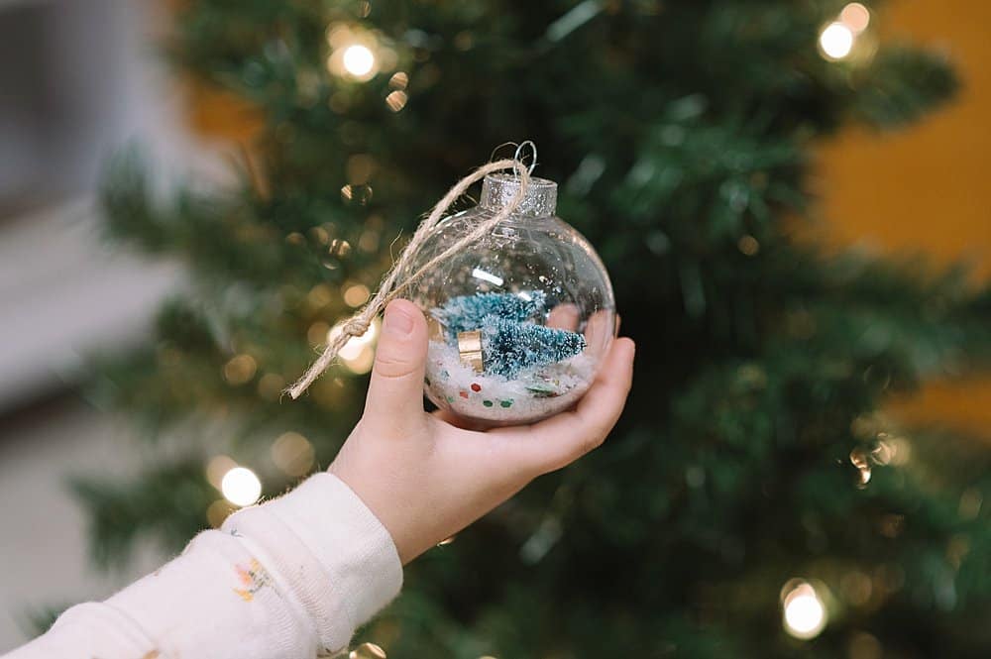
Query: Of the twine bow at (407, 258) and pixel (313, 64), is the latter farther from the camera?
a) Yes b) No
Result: a)
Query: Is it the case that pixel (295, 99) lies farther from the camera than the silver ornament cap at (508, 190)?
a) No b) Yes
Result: b)
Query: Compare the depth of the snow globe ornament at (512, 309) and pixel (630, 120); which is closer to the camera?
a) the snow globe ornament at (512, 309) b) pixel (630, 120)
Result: a)
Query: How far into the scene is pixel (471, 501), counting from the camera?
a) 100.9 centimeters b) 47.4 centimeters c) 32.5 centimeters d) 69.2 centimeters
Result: b)
